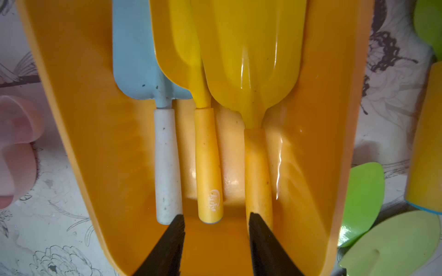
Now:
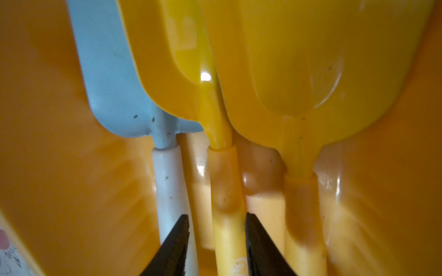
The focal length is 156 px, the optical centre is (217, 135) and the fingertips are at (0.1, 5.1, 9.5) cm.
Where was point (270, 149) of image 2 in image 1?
[235, 112]
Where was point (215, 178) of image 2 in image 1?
[199, 129]
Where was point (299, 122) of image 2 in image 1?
[252, 93]
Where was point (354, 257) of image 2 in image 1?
[290, 190]
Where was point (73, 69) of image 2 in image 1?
[103, 48]
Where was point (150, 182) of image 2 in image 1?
[150, 139]
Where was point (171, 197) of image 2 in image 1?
[166, 143]
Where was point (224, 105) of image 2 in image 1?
[206, 79]
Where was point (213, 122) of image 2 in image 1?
[198, 90]
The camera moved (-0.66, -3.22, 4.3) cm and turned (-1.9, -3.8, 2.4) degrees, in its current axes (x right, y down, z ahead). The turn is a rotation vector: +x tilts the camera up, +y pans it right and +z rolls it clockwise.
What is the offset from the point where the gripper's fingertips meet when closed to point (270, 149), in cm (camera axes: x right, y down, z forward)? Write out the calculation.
Same point in image 1: (235, 112)
Lens distortion: small, but non-square pixels can throw off triangulation
Depth by eye: about 9.6 cm
Right of the camera = (x - centre x) * depth / focal length = (270 - 217) * 9.6 / 156 = 3.3 cm
Down from the camera = (y - centre y) * depth / focal length = (149 - 135) * 9.6 / 156 = 0.9 cm
From the fingertips = (right, down, depth) - fingertips = (3.3, 0.9, 9.6) - (0.1, 5.1, 9.5) = (3.2, -4.2, 0.1) cm
Would closing now pinch that exact spot? no
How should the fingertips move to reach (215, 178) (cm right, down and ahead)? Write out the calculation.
Same point in image 1: (199, 129)
Lens distortion: small
With the camera's turn undone = (199, 129) rotated by (1.9, 3.8, -2.4) degrees = (209, 124)
Parallax in y = 124 - 178 = -54 px
Pixels from centre = 124 - 135 = -11 px
Depth = (focal length * move down - pixels from centre * move ahead) / parallax = (156 * (-3.22) - (-11) * 4.3) / (-54) = (-502.32 - (-47.3)) / (-54) = -455.02 / (-54) = 8.4 cm
Right of the camera = (x - centre x) * depth / focal length = (215 - 217) * 8.4 / 156 = -0.1 cm
Down from the camera = (y - centre y) * depth / focal length = (178 - 135) * 8.4 / 156 = 2.3 cm
From the fingertips = (right, down, depth) - fingertips = (-0.1, 2.3, 8.4) - (0.1, 5.1, 9.5) = (-0.2, -2.8, -1.1) cm
Would closing now pinch that exact spot? no
